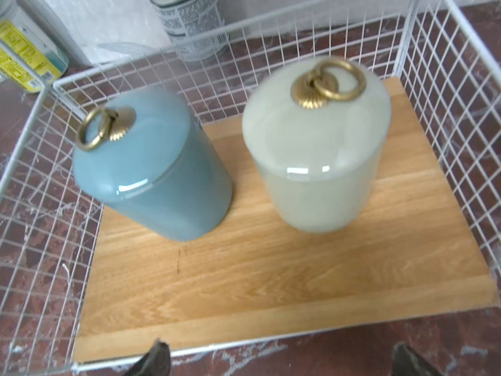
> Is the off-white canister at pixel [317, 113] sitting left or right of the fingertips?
right
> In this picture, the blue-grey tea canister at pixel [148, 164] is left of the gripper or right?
left
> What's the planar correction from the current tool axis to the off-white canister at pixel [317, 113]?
0.6in right, 3.1in up
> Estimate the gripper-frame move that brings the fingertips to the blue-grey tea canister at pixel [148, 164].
2.7in left, 2.1in up, 2.4in forward
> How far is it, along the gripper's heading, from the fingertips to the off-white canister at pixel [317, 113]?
2.1in
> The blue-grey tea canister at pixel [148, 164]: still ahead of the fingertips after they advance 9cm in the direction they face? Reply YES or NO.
NO
